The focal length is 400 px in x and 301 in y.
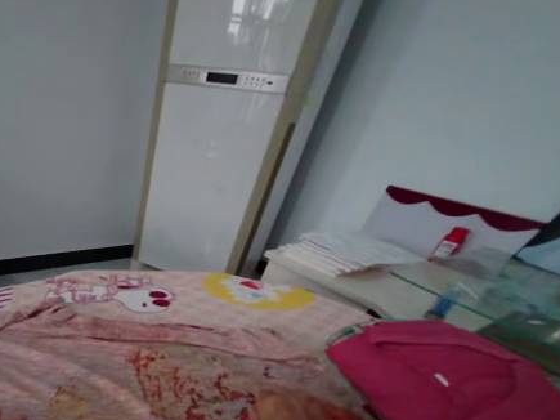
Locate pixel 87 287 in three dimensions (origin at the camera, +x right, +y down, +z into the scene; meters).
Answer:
(-0.341, 0.175, 0.662)

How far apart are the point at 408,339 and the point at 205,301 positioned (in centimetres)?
33.3

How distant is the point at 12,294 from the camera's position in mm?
572

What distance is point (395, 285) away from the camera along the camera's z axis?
3.955ft

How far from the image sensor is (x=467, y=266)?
142.8 centimetres

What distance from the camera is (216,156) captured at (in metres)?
1.916

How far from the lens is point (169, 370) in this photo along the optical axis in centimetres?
47.8

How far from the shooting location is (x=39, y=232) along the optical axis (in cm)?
156.7

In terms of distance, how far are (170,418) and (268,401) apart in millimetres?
124

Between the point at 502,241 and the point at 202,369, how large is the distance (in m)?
1.201

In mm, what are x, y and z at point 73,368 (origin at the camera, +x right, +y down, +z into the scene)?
(-251, 257, 426)

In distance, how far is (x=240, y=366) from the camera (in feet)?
1.732

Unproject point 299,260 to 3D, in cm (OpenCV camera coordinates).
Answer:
(5.4, 19.3, 122.0)

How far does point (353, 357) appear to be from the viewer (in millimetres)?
558

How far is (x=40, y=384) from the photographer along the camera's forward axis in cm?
38.3
